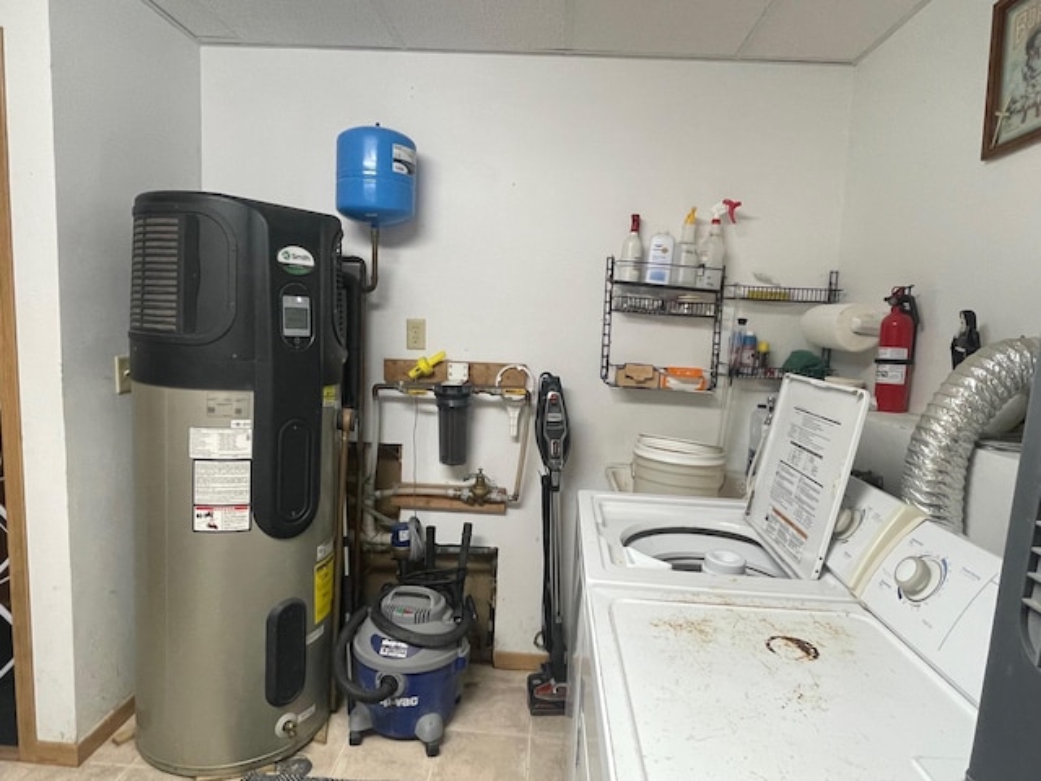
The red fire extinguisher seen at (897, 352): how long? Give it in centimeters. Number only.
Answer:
33.9
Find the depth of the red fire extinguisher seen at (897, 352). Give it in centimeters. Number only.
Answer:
189.7
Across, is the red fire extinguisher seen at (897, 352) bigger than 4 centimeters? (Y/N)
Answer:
Y
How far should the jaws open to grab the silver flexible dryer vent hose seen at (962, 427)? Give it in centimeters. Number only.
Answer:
11.7
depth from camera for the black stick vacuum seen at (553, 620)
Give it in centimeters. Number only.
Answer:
234.7
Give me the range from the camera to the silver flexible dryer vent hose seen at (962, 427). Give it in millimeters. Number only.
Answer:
1375
